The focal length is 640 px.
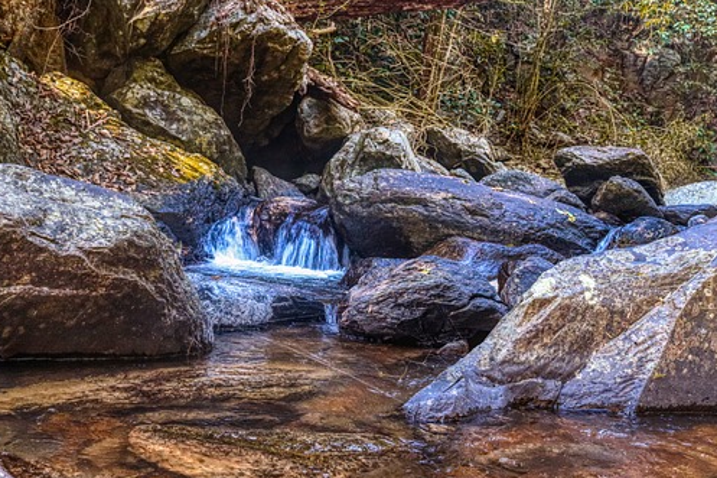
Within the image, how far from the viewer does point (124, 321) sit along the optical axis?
348 cm

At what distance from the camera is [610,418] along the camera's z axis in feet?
9.65

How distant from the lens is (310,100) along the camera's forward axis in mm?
9690

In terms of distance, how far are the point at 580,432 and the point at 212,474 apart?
61.4 inches

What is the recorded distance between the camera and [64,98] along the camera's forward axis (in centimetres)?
680

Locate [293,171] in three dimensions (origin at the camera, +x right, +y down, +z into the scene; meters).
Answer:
(-1.04, -1.08, 10.22)

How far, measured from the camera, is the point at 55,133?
250 inches

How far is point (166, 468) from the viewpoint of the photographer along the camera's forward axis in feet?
6.74

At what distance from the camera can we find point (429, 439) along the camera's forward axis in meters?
2.59

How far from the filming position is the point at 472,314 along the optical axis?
4579 mm

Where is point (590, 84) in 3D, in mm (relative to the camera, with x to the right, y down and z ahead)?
(5311, -3541, 15047)

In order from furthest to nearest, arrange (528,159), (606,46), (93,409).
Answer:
(606,46)
(528,159)
(93,409)

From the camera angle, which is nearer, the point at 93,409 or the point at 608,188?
the point at 93,409

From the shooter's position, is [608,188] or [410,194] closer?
[410,194]

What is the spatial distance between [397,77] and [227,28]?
5080mm

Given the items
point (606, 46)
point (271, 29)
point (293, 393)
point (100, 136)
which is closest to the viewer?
point (293, 393)

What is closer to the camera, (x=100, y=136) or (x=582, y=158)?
(x=100, y=136)

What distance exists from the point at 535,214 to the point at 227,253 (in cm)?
348

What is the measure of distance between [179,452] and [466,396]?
53.0 inches

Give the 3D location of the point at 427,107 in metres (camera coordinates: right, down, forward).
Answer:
(1.27, -2.43, 11.98)

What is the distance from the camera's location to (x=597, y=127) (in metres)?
14.5

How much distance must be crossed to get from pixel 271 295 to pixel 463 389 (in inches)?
97.4

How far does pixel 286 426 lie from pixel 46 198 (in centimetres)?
194
